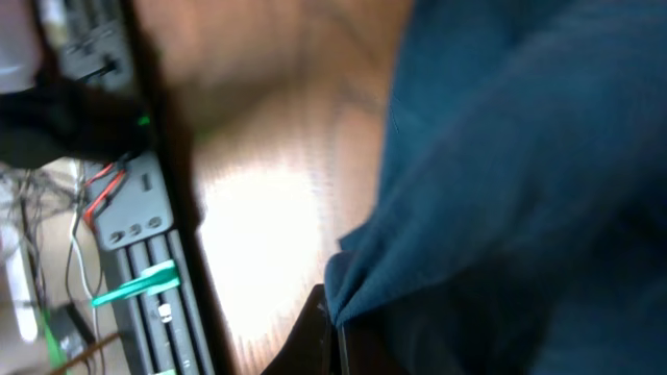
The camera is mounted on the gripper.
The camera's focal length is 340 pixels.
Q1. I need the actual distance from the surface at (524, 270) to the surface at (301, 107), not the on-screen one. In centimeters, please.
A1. 21.1 cm

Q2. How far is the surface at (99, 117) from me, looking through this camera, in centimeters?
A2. 26.0 cm

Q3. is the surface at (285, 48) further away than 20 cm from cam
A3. yes

